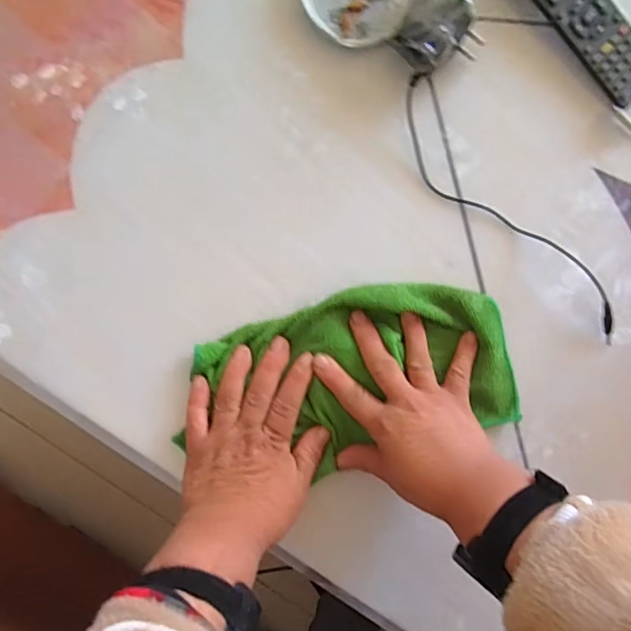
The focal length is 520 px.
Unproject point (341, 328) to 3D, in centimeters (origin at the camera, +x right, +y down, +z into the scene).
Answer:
(2.2, 1.2, 40.4)

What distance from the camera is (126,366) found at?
42.9 centimetres

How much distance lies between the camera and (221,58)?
16.16 inches

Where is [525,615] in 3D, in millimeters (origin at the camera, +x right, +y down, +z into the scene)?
(108, 155, 248)

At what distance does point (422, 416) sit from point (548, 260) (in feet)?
0.553

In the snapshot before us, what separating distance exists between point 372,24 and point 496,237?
7.21 inches

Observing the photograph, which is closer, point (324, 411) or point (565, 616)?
point (565, 616)

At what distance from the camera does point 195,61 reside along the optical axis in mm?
411

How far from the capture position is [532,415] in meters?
0.424

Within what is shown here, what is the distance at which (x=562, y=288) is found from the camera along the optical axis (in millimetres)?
413

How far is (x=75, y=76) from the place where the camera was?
0.416m

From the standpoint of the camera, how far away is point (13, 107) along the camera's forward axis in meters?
0.417

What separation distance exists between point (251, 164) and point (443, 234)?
15.7 cm

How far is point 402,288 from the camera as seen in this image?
40.2 cm

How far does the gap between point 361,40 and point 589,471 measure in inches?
15.45

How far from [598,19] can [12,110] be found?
1.417 ft

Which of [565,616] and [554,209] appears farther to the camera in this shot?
[554,209]

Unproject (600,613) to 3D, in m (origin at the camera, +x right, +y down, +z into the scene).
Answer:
(0.133, 0.139, 0.219)

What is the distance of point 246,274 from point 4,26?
0.236m

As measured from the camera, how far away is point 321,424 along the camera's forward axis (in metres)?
0.411
